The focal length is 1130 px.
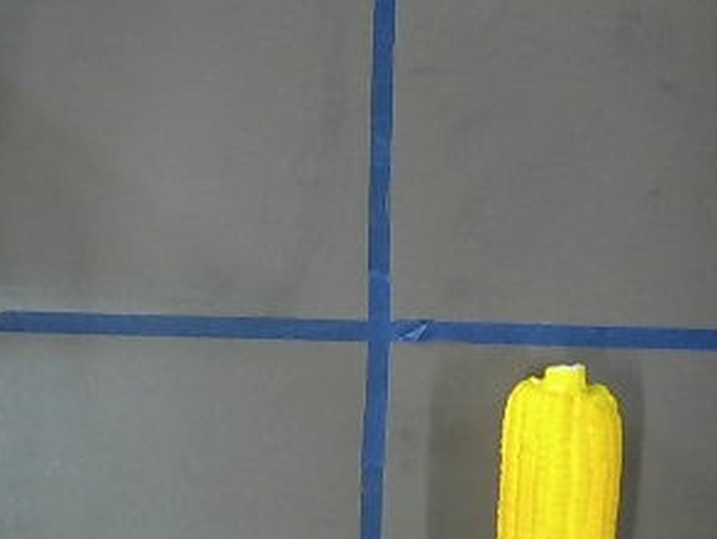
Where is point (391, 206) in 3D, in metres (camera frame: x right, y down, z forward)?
(0.015, -0.029, 0.517)

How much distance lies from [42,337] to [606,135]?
0.27m

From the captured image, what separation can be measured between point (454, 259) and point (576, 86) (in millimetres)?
96

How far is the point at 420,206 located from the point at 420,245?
0.02 meters

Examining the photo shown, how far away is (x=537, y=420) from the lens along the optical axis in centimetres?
48.6

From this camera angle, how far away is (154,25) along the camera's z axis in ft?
1.67

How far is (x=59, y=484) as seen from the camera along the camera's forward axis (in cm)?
51.8

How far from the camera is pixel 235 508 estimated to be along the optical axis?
522mm

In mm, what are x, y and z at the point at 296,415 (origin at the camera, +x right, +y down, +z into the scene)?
(-29, 67, 521)

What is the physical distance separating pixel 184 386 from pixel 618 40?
0.25 m

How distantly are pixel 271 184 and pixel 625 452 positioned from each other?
0.20m

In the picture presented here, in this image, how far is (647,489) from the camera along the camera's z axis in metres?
0.53

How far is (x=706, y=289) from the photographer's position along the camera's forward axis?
0.53 m

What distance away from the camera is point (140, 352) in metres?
0.52

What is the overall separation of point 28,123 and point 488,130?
8.28 inches

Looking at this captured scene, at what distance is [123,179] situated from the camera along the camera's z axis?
1.677ft

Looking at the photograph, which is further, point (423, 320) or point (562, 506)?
point (423, 320)

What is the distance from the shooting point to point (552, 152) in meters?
0.52

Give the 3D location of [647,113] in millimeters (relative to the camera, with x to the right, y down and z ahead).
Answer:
(130, -71, 519)

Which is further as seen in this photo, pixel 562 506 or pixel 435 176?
pixel 435 176
